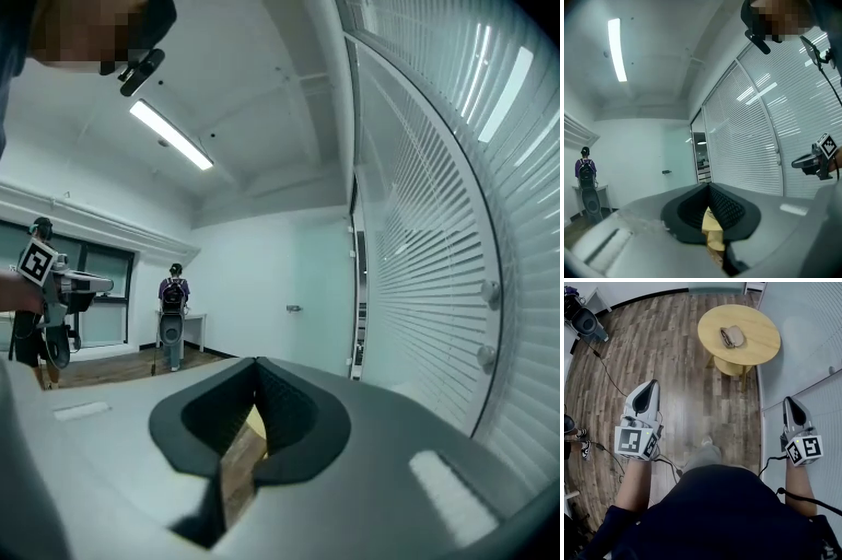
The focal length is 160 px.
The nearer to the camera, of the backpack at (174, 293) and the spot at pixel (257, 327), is the backpack at (174, 293).
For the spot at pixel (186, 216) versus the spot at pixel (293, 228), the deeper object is the spot at pixel (186, 216).
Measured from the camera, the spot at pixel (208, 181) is 2.71 meters away.
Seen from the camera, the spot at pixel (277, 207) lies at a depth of 2.50 meters.
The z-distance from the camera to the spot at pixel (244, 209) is 2.71 meters.
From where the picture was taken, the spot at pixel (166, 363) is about 1.98 meters away.
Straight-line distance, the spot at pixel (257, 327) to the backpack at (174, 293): 1.30 meters.
